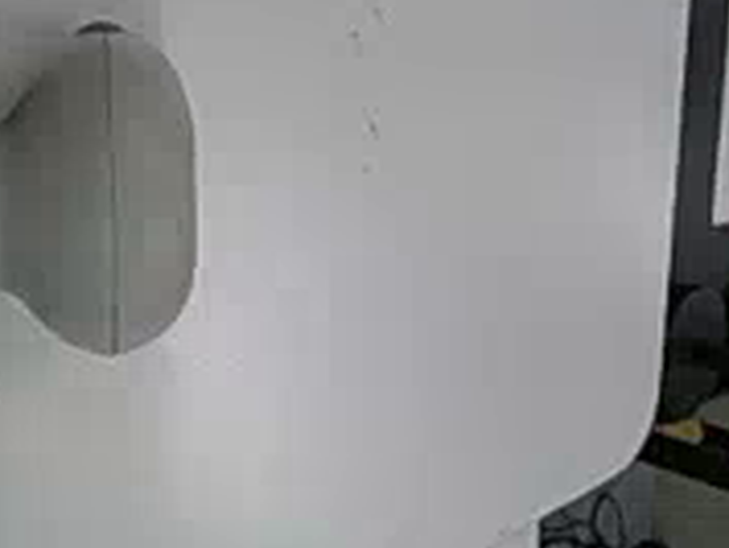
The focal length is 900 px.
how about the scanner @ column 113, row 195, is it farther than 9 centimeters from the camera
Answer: Yes
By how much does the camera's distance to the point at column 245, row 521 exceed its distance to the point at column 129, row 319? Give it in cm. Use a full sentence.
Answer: Taking the point at column 129, row 319 as the reference, the point at column 245, row 521 is farther away by 11.8 centimeters.
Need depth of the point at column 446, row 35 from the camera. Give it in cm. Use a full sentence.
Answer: The z-distance from the camera to the point at column 446, row 35 is 32.1 centimeters.
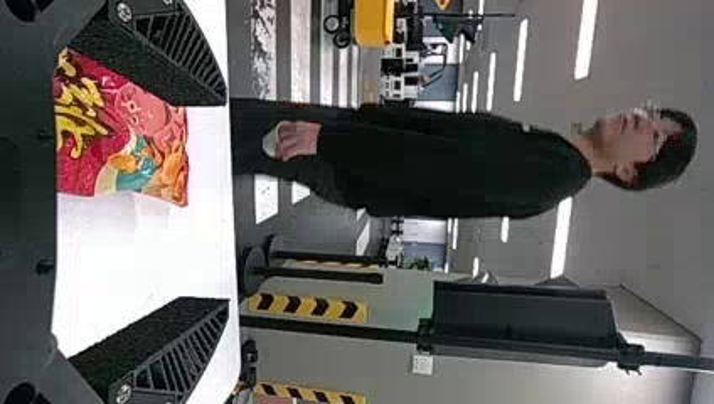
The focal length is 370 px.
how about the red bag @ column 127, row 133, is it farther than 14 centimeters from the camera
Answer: Yes
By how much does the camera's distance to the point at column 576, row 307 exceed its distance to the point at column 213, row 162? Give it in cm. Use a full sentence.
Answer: Taking the point at column 213, row 162 as the reference, the point at column 576, row 307 is farther away by 92.8 centimeters.
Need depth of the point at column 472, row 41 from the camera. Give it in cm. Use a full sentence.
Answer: The z-distance from the camera to the point at column 472, row 41 is 609.0 centimeters.
